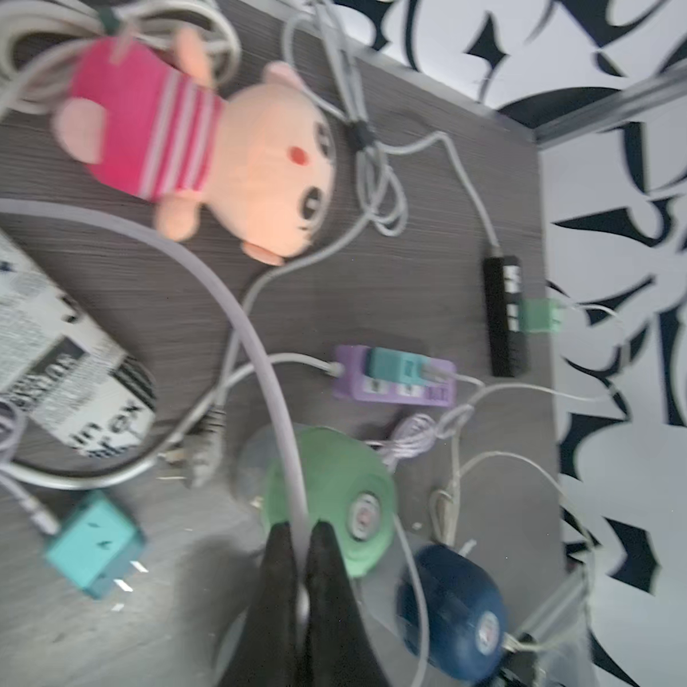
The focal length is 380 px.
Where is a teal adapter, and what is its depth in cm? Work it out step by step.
Position in the image: (95, 549)
Endpoints: (66, 520), (129, 574)
Size in the image = sqrt((129 - 66)^2 + (574 - 520)^2) = 83 px
Actual size: about 5.0 cm
Depth = focal length * actual size / size in the image = 380 * 5.0 / 83 = 22.9 cm
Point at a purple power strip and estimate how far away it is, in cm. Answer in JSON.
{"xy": [354, 385], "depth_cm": 35.1}
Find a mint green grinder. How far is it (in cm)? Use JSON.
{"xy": [347, 478], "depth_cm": 24.1}
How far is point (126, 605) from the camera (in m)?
0.26
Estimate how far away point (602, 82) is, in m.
0.57
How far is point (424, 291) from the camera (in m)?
0.46
